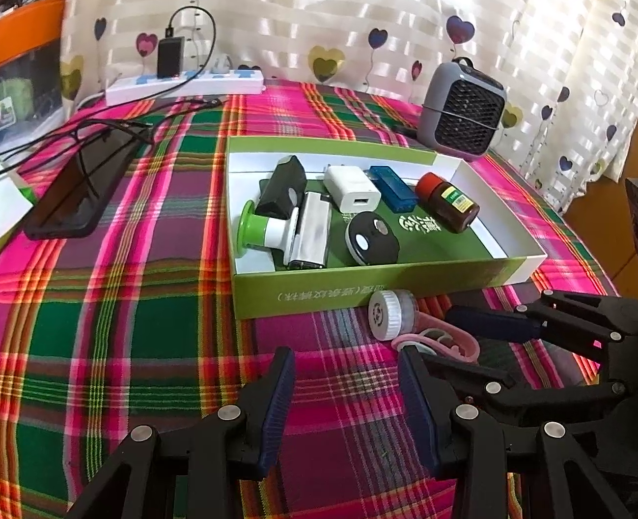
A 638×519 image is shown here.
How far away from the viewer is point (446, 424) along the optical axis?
0.223 feet

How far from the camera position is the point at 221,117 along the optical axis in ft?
1.061

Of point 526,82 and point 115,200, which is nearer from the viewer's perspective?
point 115,200

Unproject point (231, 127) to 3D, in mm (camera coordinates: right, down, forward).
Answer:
(-99, -147, 305)

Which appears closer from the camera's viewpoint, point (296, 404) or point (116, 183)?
point (296, 404)

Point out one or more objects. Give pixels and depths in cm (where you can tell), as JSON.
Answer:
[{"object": "white round cap", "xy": [388, 314], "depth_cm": 14.9}, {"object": "power strip", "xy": [222, 84], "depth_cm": 38.2}, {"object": "black phone", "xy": [84, 182]}, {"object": "grey mini heater", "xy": [462, 111], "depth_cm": 32.7}, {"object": "pink strap", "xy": [437, 342], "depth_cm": 14.8}]

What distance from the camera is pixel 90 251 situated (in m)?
0.161

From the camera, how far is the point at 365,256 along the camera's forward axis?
0.578 ft

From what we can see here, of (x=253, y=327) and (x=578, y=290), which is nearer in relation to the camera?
(x=253, y=327)

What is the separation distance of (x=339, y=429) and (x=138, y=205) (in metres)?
0.204

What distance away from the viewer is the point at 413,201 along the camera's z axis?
242mm

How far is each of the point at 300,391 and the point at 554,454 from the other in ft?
0.363

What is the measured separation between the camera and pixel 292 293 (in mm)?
145

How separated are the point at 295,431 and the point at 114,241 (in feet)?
0.537

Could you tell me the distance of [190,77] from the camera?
0.359m

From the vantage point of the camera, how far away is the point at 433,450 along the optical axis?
63mm

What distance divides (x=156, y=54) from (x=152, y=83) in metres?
0.126

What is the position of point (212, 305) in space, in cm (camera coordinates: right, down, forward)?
(-5.8, 2.4, 15.5)
